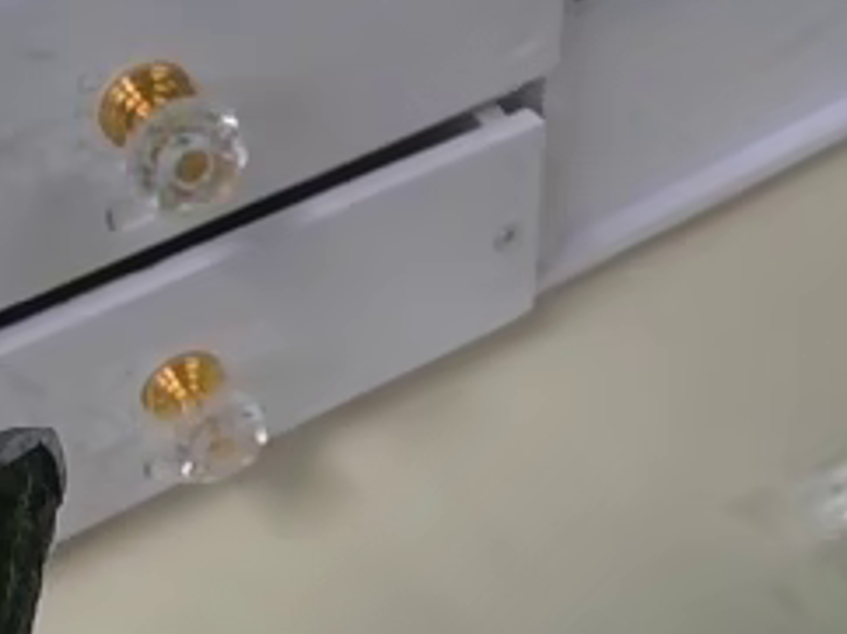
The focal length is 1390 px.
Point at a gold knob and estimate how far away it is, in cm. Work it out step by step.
Position in the image: (145, 89)
Edge pixels: (99, 125), (179, 69)
Span in the image = √((179 - 99)² + (125 - 69)²) = 98 px
True span ≈ 1.4 cm
Depth = focal length × true span / span in the image = 1390 × 1.4 / 98 = 19.9 cm
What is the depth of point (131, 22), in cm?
19.2
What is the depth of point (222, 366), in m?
0.241
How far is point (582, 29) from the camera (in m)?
0.259
